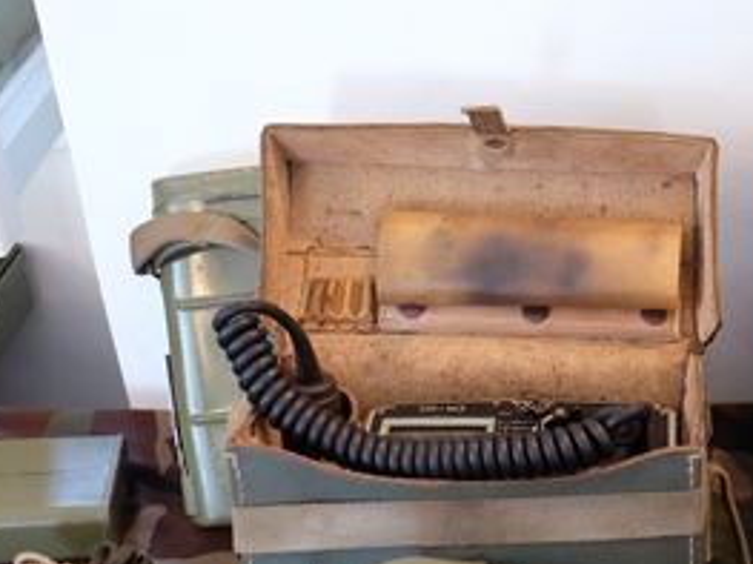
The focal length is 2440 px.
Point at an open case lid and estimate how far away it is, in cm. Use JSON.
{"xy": [491, 244], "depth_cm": 141.9}
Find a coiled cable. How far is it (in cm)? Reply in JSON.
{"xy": [396, 456], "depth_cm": 131.2}
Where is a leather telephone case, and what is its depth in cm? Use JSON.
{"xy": [482, 356], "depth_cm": 142.5}
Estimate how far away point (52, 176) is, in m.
1.627
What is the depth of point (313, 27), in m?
1.465
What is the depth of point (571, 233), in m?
1.424
